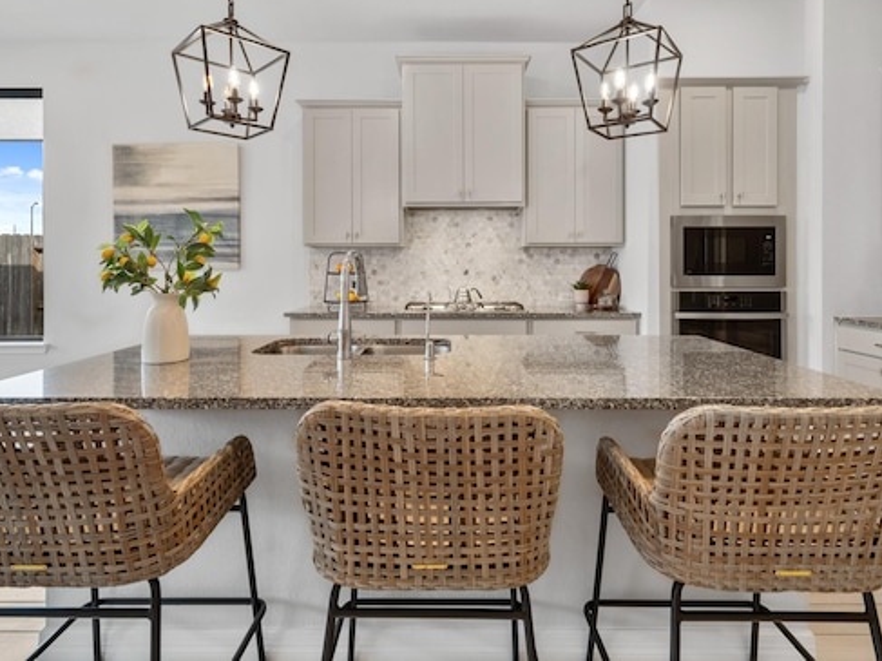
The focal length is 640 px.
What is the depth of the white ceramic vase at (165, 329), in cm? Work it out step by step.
Edges: (164, 293), (164, 364)
True size: about 22.9 cm
Size in pixels = 364 - 293 = 71 px
Depth = focal length * true size / size in pixels = 640 * 22.9 / 71 = 206.4 cm
